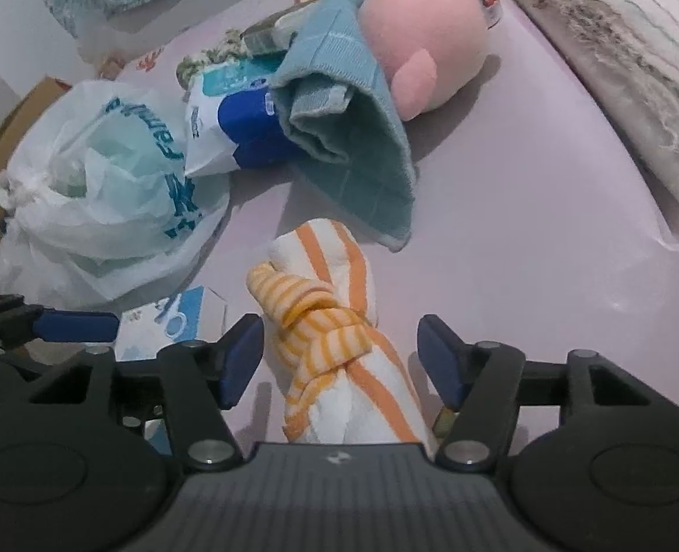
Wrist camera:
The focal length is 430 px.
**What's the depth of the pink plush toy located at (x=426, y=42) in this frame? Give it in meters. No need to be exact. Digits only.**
0.18

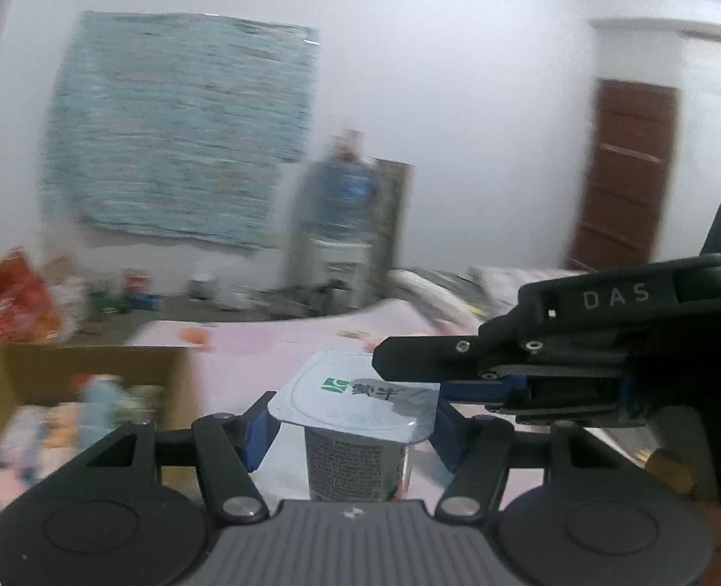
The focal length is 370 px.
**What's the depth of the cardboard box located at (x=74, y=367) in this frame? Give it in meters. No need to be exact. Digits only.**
0.34

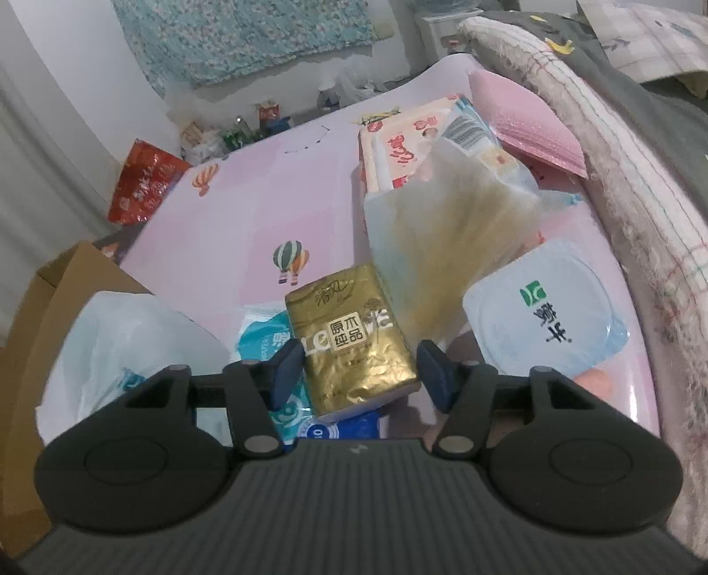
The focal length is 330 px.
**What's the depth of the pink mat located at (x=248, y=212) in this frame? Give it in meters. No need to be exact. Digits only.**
0.42

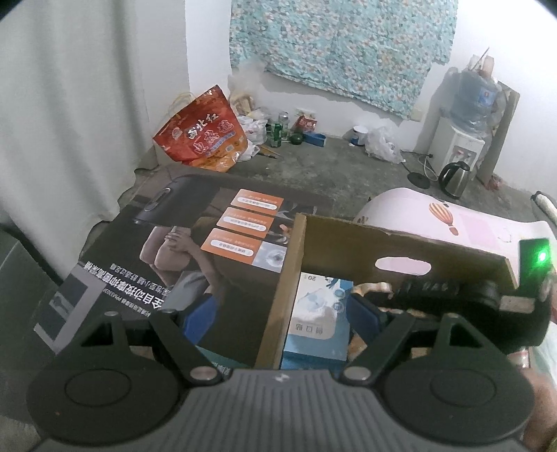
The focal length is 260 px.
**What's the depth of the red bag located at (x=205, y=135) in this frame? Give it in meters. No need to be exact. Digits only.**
1.16

